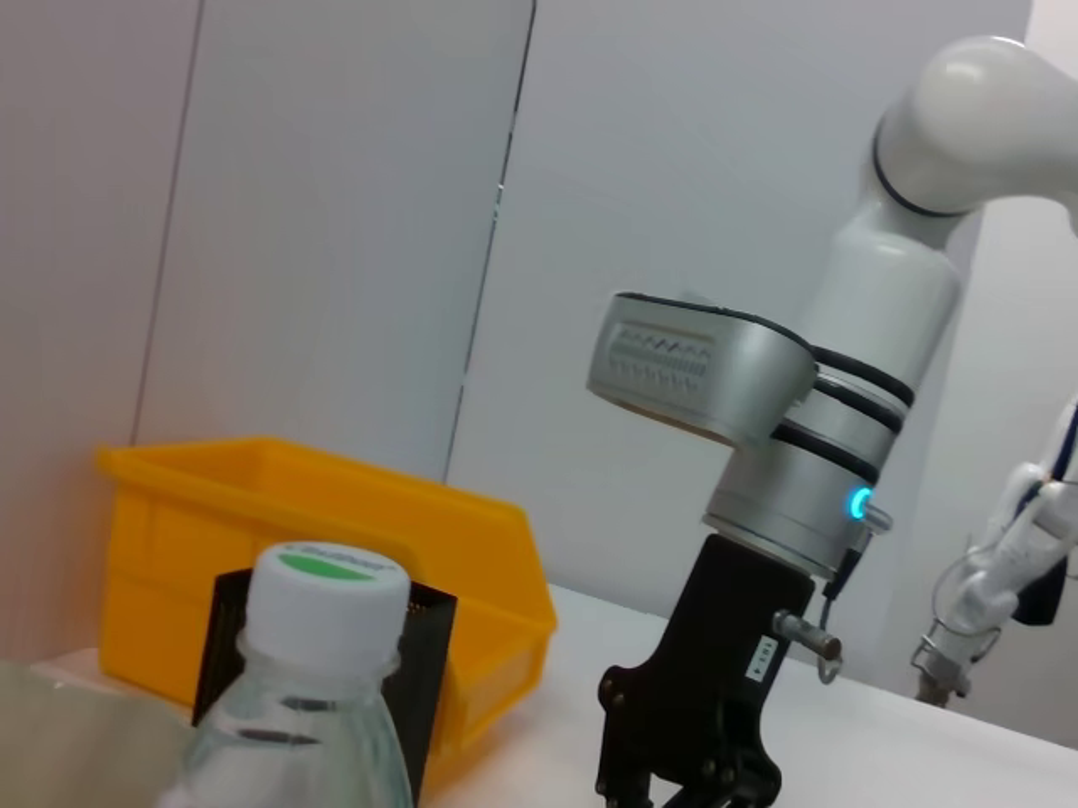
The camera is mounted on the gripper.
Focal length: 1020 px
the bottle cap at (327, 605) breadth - 3 centimetres
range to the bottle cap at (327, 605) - 20 centimetres
